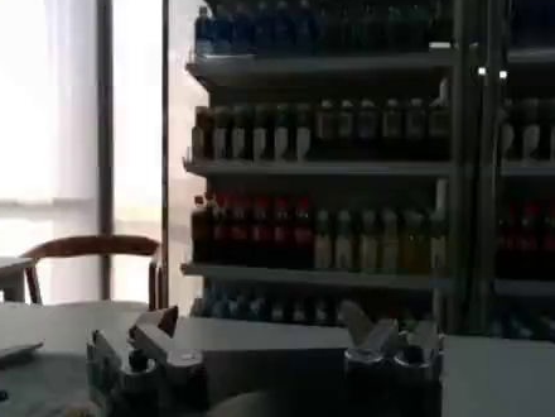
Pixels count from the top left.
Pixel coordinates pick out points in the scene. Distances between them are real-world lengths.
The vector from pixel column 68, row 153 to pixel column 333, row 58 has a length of 1.5 m.
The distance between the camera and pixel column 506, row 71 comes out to 1.3 m.
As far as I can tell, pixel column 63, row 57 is 2.1 m from the camera.
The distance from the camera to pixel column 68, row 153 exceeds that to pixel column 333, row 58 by 0.8 m.
